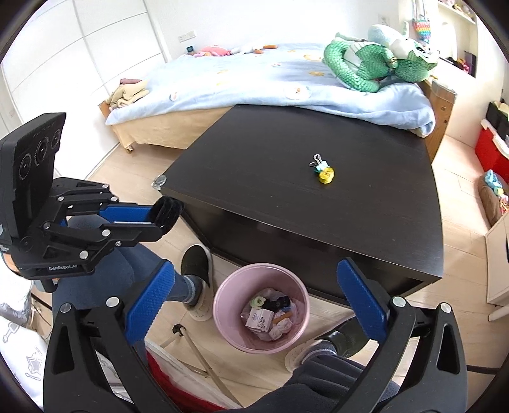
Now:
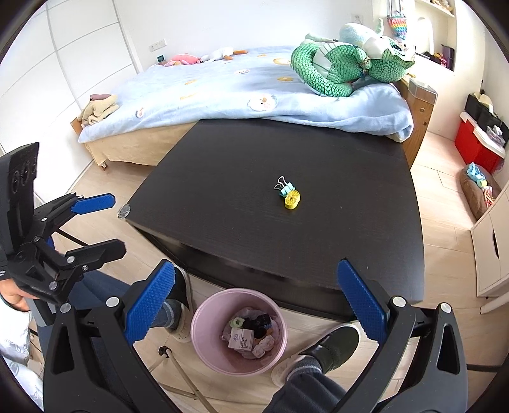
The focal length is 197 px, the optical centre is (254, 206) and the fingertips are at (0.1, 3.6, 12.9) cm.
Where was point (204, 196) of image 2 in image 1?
[242, 169]
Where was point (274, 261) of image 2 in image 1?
[310, 229]
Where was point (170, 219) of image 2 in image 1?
[208, 188]
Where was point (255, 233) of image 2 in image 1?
[292, 202]
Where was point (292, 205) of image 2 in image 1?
[327, 179]
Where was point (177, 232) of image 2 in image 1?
[215, 198]
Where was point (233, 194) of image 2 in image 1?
[271, 169]
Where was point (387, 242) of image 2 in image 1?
[411, 222]
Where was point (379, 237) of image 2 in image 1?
[404, 217]
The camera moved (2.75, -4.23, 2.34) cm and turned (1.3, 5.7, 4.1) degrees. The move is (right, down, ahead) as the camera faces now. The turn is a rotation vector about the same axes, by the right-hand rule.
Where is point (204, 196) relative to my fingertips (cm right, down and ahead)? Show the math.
Match in image 1: (242, 169)
Lens distortion: small
Without the rotation = (242, 169) rotated by (-1.3, -5.7, -4.1) degrees = (220, 175)
Disparity in y = 175 - 196 = -21 px
Pixels from centre = 175 - 206 = -31 px
Depth = (focal length · move down - pixels from centre · move ahead) / disparity = (197 · (-4.23) - (-31) · 2.34) / (-21) = (-833.31 - (-72.54)) / (-21) = -760.77 / (-21) = 36.2 cm
Right of the camera = (x - centre x) · depth / focal length = (204 - 254) · 36.2 / 197 = -9.2 cm
Down from the camera = (y - centre y) · depth / focal length = (196 - 206) · 36.2 / 197 = -1.8 cm
Offset = (right, down, depth) - fingertips = (-9.2, -1.8, 36.2) - (0.1, 3.6, 12.9) = (-9.3, -5.4, 23.3) cm
Would closing now pinch that exact spot? no
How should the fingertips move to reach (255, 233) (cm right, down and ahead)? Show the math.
Match in image 1: (292, 202)
Lens distortion: small
Without the rotation = (292, 202) rotated by (-1.3, -5.7, -4.1) degrees = (272, 205)
Disparity in y = 205 - 233 = -28 px
Pixels from centre = 205 - 206 = -1 px
Depth = (focal length · move down - pixels from centre · move ahead) / disparity = (197 · (-4.23) - (-1) · 2.34) / (-28) = (-833.31 - (-2.34)) / (-28) = -830.97 / (-28) = 29.7 cm
Right of the camera = (x - centre x) · depth / focal length = (255 - 254) · 29.7 / 197 = 0.2 cm
Down from the camera = (y - centre y) · depth / focal length = (233 - 206) · 29.7 / 197 = 4.1 cm
Offset = (right, down, depth) - fingertips = (0.2, 4.1, 29.7) - (0.1, 3.6, 12.9) = (0.1, 0.5, 16.8) cm
Would closing now pinch that exact spot? no
